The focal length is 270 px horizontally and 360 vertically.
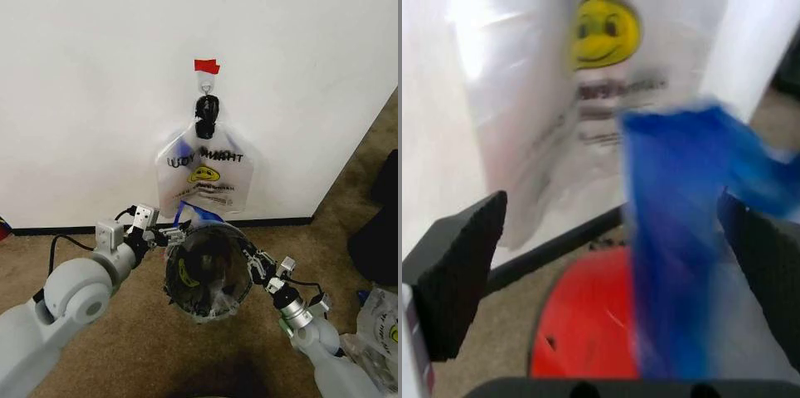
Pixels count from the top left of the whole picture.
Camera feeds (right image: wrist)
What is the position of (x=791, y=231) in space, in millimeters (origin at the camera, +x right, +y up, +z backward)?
(63, -8, -91)

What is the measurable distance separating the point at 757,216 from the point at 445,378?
498 millimetres

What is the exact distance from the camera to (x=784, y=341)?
8.8 centimetres

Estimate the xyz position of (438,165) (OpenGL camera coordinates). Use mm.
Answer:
(-192, 30, -308)

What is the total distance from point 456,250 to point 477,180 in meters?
0.29

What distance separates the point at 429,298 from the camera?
7.1 cm

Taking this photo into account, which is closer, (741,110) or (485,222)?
(485,222)

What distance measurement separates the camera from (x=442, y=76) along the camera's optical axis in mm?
257

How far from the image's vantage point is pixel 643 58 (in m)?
0.34

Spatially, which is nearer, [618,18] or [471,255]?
[471,255]

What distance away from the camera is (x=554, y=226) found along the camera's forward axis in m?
0.51

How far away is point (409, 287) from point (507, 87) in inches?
7.02

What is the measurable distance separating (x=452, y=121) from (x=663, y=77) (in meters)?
0.27

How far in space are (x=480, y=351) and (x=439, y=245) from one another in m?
0.45

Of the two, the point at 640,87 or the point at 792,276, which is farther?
the point at 640,87

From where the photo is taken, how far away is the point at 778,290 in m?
0.09

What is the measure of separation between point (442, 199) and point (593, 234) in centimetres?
31.5

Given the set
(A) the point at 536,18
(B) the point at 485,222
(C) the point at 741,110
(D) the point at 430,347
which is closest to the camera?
(D) the point at 430,347

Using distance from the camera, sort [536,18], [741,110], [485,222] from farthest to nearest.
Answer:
[741,110] > [536,18] > [485,222]

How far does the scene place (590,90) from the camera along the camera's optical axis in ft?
1.11

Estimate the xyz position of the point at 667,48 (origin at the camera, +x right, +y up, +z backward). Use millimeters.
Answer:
(83, 142, -341)

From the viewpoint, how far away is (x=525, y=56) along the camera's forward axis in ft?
0.73

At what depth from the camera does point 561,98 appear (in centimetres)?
29.1
